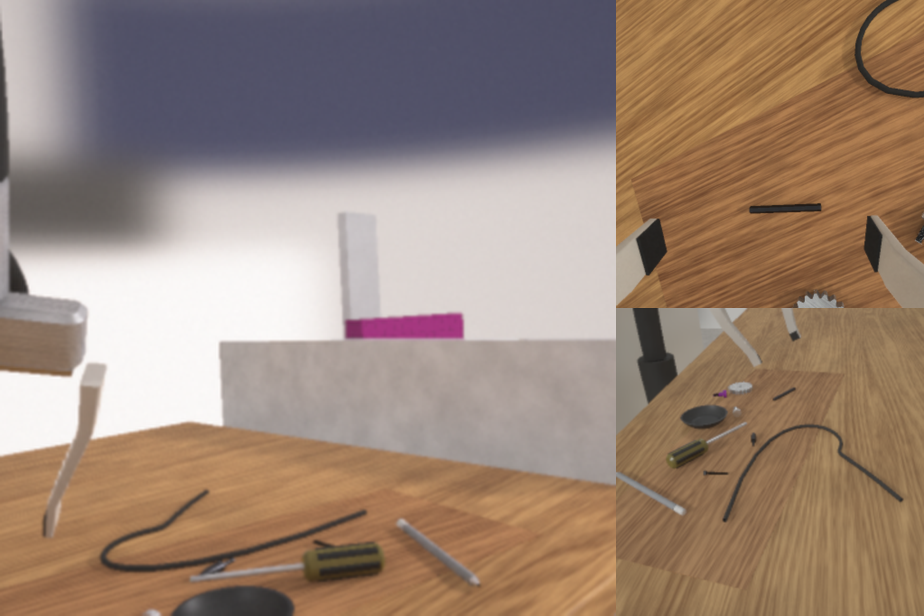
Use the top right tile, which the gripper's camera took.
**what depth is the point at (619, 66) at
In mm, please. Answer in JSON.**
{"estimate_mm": 273}

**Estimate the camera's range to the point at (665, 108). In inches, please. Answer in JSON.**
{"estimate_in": 9.7}

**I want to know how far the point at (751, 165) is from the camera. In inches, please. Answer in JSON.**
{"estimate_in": 8.2}

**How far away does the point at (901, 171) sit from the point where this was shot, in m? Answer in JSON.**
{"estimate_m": 0.172}

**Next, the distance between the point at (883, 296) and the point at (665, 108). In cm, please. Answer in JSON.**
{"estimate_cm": 27.5}

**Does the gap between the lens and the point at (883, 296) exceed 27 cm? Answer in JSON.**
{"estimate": false}

